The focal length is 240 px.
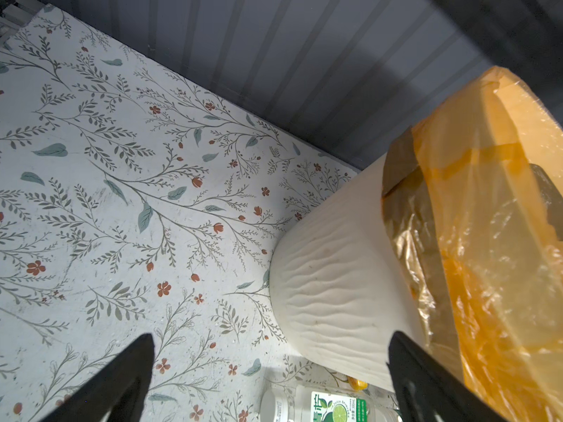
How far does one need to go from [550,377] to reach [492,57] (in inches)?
16.81

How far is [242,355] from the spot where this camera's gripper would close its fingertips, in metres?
0.253

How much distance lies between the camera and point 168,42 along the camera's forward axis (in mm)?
389

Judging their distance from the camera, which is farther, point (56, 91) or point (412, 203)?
point (56, 91)

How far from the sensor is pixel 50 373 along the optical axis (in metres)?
0.217

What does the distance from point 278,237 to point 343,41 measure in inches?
11.84

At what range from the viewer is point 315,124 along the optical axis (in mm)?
503

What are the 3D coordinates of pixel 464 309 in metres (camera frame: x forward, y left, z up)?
(0.122, -0.091, -0.046)

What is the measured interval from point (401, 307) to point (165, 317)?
0.257m

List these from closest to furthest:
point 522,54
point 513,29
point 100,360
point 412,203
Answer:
1. point 412,203
2. point 100,360
3. point 513,29
4. point 522,54

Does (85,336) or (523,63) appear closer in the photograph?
(85,336)

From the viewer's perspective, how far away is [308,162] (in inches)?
19.45

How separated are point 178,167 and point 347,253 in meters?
0.273

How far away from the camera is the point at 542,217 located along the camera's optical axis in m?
0.109

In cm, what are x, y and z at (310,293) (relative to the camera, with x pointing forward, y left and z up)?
(26.1, -3.1, -8.4)

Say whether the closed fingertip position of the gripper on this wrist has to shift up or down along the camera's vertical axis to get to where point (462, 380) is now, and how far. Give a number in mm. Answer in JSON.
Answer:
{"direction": "down", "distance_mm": 37}

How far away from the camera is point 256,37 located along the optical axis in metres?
0.370

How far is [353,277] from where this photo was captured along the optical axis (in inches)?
8.04

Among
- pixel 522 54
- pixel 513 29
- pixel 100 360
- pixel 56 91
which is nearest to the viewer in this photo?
pixel 100 360

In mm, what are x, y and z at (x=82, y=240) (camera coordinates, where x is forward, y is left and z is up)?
(264, 231, -32)

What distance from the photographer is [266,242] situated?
15.08 inches

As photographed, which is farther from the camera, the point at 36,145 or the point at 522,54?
the point at 522,54

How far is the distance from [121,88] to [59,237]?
0.221 m

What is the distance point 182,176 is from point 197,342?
8.45 inches

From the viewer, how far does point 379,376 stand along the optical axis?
218 mm

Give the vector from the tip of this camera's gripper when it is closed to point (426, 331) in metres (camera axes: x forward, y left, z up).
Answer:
(0.048, -0.089, -0.014)

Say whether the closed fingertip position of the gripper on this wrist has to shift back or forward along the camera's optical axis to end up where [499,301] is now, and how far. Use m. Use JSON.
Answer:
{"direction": "forward", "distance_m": 0.019}
